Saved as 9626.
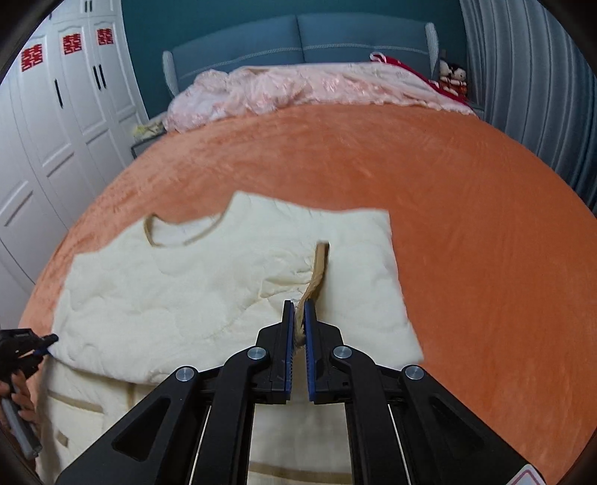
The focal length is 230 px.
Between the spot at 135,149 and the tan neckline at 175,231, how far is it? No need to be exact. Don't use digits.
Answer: one hundred sixty-eight centimetres
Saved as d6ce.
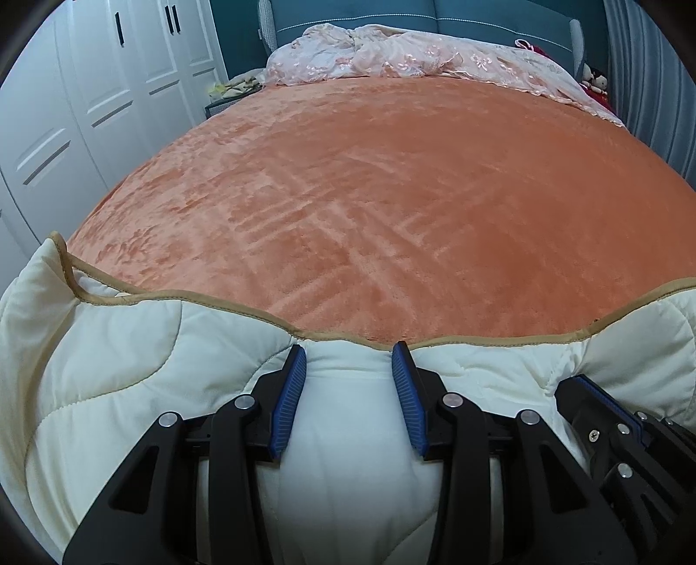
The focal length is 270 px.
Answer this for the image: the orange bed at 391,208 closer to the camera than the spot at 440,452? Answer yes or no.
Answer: no
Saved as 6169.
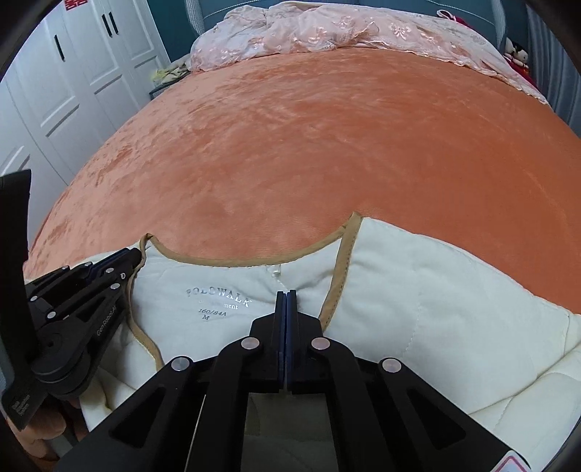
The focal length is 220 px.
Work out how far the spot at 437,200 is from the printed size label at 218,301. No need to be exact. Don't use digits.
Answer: sixteen centimetres
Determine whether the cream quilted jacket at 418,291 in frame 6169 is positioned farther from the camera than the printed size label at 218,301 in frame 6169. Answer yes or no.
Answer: no
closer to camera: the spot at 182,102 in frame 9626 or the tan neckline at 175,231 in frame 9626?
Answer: the tan neckline at 175,231 in frame 9626
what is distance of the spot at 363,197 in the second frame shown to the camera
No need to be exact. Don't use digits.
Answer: twenty centimetres
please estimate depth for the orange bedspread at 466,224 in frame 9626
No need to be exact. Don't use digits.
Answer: twenty-nine centimetres
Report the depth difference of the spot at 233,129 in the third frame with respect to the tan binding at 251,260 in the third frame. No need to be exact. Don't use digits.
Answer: twelve centimetres
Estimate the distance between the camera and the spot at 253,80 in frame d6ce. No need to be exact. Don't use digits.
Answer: one hundred fifteen centimetres
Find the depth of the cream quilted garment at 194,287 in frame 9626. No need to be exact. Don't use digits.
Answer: twenty-five centimetres
